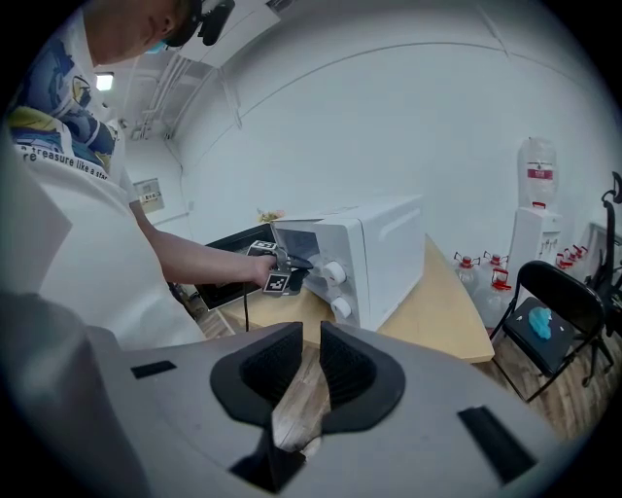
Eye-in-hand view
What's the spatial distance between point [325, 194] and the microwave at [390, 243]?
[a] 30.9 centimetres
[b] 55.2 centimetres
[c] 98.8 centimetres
c
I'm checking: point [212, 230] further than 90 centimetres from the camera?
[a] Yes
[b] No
a
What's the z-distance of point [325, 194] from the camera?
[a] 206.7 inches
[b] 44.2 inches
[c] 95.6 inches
b
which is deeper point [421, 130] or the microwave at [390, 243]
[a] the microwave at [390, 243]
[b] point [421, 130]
b
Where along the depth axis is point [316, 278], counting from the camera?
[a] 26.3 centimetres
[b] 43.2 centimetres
b
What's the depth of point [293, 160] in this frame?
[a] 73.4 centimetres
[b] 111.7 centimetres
b
